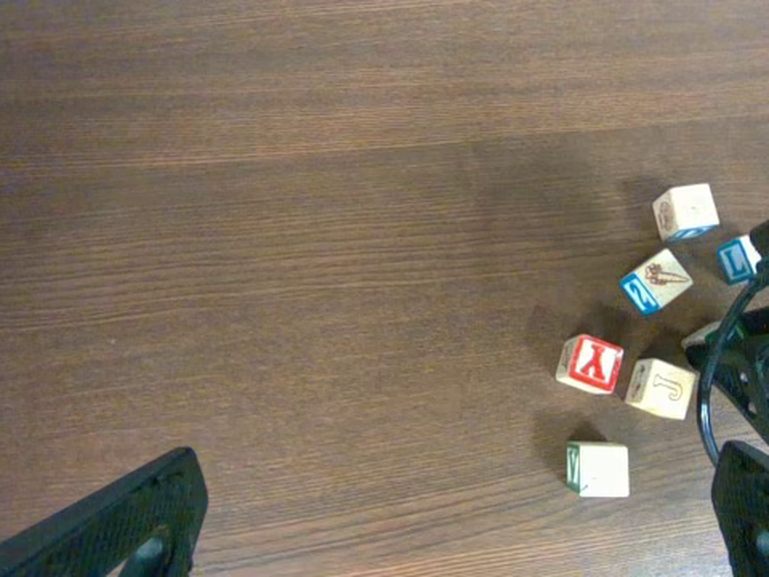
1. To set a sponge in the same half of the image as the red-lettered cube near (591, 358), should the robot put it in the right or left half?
right
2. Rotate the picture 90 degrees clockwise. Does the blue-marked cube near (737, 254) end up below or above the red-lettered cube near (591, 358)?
below
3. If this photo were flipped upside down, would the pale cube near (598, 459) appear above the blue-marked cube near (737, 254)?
yes
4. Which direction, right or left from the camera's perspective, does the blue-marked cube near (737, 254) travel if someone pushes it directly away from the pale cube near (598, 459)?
right
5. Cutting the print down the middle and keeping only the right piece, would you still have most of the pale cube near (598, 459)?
yes
